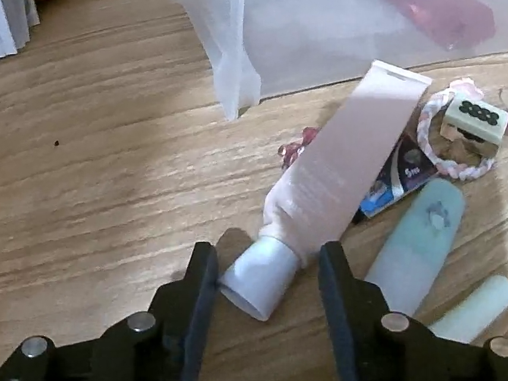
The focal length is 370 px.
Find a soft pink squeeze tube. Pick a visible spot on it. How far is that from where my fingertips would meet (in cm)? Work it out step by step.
Where the fingertips would meet: at (268, 256), depth ≈ 13.1 cm
Soft pink squeeze tube: at (311, 204), depth ≈ 13.5 cm
Forward = object depth - fingertip depth = 13.5 - 13.1 = 0.4 cm
Right of the fingertips ≈ 1.6 cm
Down from the fingertips ≈ -1.9 cm
Straight-line distance = sqrt(forward^2 + right^2 + down^2) = sqrt(0.4^2 + 1.6^2 + (-1.9)^2) = 2.5 cm
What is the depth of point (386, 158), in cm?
15.1
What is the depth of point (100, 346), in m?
0.07
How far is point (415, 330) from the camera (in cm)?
7.0
